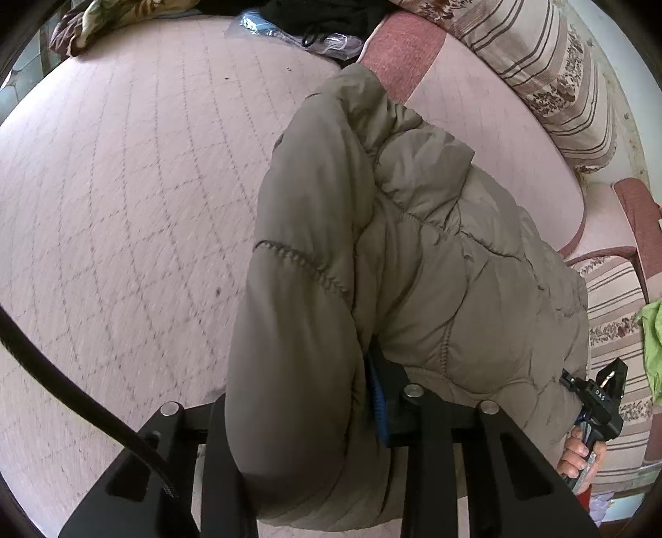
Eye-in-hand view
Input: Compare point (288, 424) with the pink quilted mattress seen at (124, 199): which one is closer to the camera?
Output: point (288, 424)
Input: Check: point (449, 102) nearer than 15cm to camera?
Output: no
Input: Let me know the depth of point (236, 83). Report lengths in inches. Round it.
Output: 9in
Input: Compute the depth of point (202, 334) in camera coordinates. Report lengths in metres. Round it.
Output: 0.16m
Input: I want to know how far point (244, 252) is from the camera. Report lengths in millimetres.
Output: 192mm
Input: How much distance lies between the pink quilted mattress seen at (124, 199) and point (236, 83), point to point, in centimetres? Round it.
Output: 20cm
